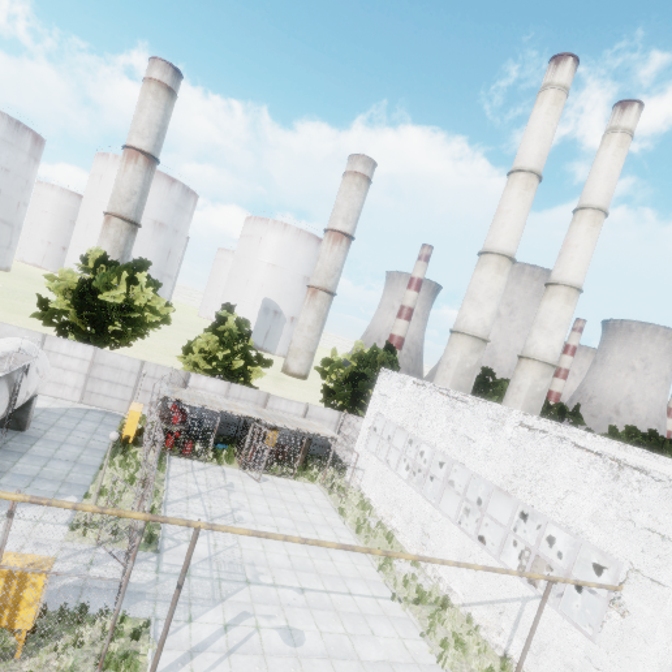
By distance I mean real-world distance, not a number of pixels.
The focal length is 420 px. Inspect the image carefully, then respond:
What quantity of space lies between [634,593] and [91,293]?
31.3 meters

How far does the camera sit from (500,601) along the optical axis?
15.1 m

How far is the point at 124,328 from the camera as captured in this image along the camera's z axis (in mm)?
28624

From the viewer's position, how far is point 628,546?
12238 millimetres

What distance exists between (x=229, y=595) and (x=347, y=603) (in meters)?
4.32

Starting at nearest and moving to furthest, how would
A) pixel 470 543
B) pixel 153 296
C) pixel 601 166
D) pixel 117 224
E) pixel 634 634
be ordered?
pixel 634 634
pixel 470 543
pixel 153 296
pixel 601 166
pixel 117 224

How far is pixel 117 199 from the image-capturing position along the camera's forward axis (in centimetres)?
6458

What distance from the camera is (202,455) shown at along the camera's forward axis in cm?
2253

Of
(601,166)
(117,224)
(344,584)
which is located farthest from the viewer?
(117,224)

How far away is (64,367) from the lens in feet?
80.5

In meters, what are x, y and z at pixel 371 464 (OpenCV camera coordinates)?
(2.12, 7.99, 25.56)

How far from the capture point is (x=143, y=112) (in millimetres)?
64862

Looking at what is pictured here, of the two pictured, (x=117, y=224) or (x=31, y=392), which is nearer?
(x=31, y=392)

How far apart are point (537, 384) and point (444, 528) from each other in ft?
62.8

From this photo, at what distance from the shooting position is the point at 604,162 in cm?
3464

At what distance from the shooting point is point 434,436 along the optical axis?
21.2m

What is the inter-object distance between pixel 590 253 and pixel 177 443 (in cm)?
3334

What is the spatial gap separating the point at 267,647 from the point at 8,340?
1740 centimetres

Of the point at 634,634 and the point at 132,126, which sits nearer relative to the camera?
the point at 634,634

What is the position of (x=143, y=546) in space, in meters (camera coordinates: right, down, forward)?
(-6.62, 7.24, 13.45)

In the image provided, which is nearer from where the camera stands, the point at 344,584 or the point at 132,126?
the point at 344,584

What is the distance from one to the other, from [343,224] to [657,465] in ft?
192

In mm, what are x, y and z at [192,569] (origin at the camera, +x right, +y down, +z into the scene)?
(-4824, 7815, 13143)
